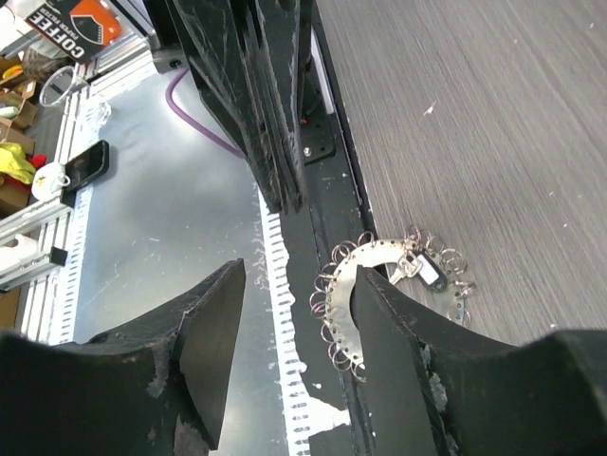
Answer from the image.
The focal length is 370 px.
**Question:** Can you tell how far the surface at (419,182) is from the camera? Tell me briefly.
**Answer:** Close to 41.8 cm.

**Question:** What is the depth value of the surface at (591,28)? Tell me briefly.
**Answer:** Around 40.3 cm.

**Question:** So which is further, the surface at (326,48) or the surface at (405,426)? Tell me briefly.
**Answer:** the surface at (326,48)

